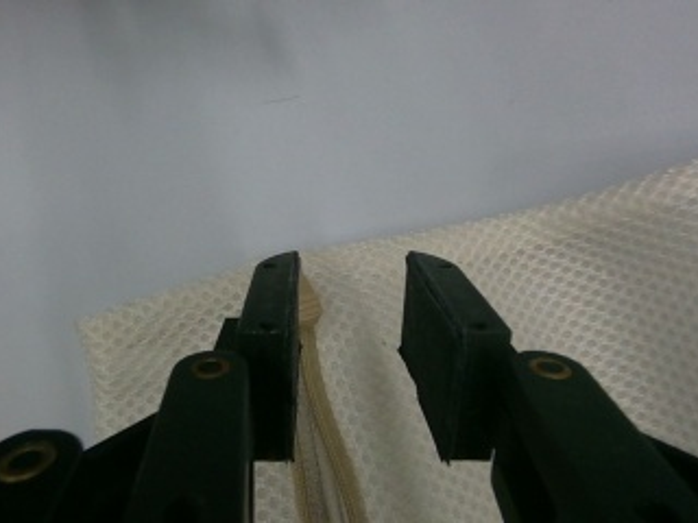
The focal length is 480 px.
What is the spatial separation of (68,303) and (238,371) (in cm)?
11.7

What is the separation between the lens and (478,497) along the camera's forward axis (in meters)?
0.145

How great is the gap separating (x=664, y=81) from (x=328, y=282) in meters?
0.156

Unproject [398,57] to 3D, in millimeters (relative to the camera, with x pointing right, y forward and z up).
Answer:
(19, 187, 80)

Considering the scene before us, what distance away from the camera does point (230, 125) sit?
0.173 meters

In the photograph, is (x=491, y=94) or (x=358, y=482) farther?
(x=491, y=94)

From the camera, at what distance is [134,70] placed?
17.6cm

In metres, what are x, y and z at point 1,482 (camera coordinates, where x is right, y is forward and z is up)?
(-0.039, 0.050, -0.025)

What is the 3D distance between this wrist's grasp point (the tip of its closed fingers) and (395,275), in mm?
53

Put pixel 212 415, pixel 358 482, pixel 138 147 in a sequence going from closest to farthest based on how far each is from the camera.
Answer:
pixel 212 415
pixel 358 482
pixel 138 147

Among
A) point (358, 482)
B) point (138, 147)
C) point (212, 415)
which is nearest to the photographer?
point (212, 415)

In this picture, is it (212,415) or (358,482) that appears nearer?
(212,415)

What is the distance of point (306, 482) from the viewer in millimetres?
139

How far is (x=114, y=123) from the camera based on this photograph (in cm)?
17.0

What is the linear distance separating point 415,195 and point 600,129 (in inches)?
3.04

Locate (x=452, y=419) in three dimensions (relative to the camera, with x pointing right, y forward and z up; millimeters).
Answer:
(16, 76, -25)

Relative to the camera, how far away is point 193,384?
0.065 m

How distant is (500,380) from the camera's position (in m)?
0.074

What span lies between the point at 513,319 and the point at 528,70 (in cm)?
10.0

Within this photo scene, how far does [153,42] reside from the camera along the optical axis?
0.180 meters

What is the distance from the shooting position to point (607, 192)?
0.175 metres

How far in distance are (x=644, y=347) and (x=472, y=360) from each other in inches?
4.55

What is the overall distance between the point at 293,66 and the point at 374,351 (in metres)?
0.112

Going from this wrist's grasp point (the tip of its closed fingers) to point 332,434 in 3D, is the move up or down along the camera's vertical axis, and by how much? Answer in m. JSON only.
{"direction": "down", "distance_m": 0.046}

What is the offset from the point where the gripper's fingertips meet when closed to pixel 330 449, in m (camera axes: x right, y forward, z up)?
(-0.006, 0.030, -0.051)

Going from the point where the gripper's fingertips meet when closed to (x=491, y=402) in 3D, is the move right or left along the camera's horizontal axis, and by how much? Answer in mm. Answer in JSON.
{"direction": "right", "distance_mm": 22}
